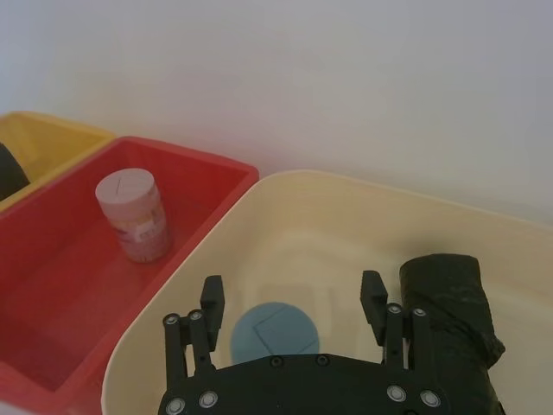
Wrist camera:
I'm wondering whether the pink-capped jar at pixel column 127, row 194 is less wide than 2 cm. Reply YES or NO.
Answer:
NO
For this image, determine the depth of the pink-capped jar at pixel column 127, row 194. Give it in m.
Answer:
It's 0.274 m away.
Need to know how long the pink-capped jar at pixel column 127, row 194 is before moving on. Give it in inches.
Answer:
3.4 in, roughly.
